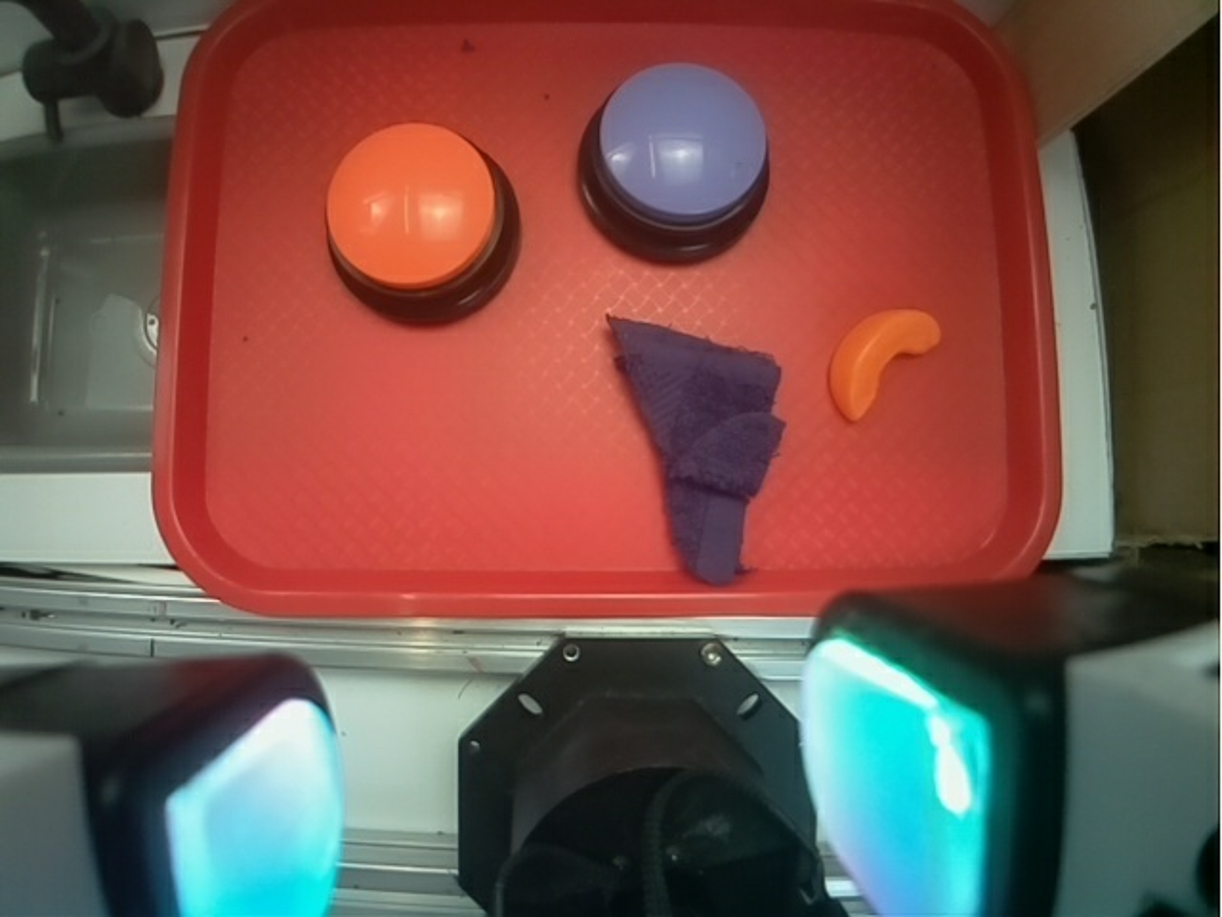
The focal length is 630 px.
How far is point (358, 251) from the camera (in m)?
0.259
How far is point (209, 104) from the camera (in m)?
0.298
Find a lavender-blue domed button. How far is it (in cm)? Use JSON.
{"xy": [680, 159], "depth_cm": 26.4}
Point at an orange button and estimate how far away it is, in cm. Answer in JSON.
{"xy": [415, 216], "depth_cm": 25.9}
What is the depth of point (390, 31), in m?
0.303
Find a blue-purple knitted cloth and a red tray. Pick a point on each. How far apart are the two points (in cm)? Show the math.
Blue-purple knitted cloth: pixel (711, 434), depth ≈ 27.7 cm
Red tray: pixel (380, 516), depth ≈ 29.8 cm
Gap across the image ≈ 15.7 cm
Depth gap = 29.8 − 27.7 = 2.1 cm
Total distance = √(gap across the image² + depth gap²) = √(15.7² + 2.1²) = 15.8 cm
